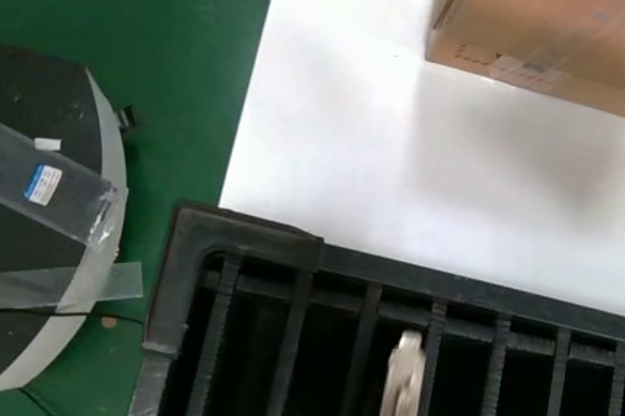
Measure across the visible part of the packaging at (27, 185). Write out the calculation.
Physical size ≈ 9.2 cm
Opposite edges: (16, 209), (45, 152)
Size in pixels = √((45 - 16)² + (209 - 152)²) = 64 px
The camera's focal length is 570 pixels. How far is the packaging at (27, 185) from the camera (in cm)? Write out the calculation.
Depth = focal length × physical size / size in pixels = 570 × 9.2 / 64 = 81.9 cm
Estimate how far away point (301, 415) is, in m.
0.345
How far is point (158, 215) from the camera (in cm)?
109.1
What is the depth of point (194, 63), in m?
1.146
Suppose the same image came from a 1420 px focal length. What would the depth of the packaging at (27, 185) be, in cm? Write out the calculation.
Depth = focal length × physical size / size in pixels = 1420 × 9.2 / 64 = 204.1 cm
